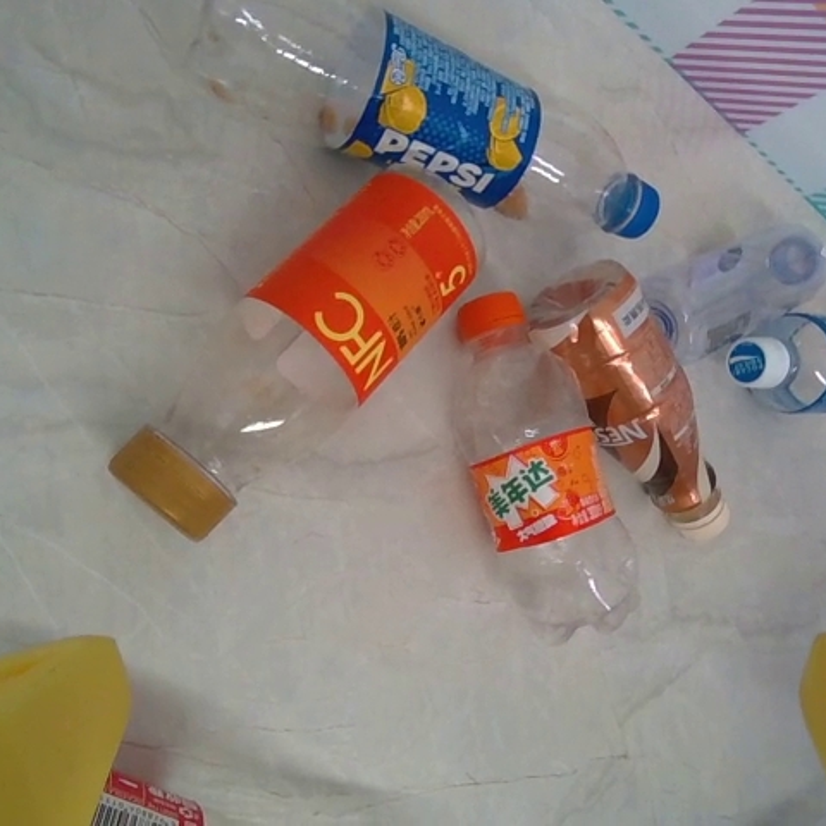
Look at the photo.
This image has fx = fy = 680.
Question: If a sideways scanning beam hits the orange-label bottle located at (374, 279) after the blue-labelled bottle located at (806, 362), is it travelling toward the left or right?
Answer: left

Question: If the rule is 'grab the blue-labelled bottle located at (806, 362) unless it is farther from the camera than the orange-label bottle located at (374, 279)', should the blue-labelled bottle located at (806, 362) be grabbed?
Answer: no

Question: Would the blue-labelled bottle located at (806, 362) have to move rightward in the image to sit directly above or below the orange-label bottle located at (374, 279)?
Answer: no

